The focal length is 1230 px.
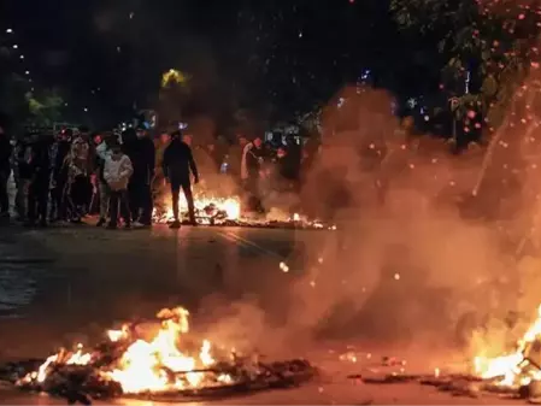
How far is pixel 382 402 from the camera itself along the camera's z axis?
24.8 ft

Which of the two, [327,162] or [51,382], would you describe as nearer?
[51,382]

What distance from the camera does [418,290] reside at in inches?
530

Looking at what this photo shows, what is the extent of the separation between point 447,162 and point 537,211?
913cm

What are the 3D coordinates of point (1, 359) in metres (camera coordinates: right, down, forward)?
(-1.98, 1.15, 9.12)

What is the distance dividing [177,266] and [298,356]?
634cm

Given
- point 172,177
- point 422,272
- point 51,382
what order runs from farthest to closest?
point 172,177 > point 422,272 > point 51,382

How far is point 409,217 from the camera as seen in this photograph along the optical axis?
1800 centimetres

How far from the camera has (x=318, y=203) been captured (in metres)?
23.1

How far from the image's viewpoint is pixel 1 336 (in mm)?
10170

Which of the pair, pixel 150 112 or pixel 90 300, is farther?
pixel 150 112

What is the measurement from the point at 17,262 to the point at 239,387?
8.58 meters

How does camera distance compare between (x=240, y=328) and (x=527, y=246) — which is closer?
(x=240, y=328)

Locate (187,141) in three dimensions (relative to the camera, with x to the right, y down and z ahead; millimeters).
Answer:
(-1615, -1194, 24005)

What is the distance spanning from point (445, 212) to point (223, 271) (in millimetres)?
4972

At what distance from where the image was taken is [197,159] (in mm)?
27193

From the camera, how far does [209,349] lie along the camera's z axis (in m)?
8.60

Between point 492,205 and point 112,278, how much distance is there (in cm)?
659

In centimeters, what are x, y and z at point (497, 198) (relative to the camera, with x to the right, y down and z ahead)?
(346, -7, 1878)

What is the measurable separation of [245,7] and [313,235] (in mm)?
14593

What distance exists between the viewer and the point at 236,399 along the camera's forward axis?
769cm

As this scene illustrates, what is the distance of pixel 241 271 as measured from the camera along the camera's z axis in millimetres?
15174

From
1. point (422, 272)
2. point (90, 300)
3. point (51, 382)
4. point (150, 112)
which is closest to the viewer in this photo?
point (51, 382)
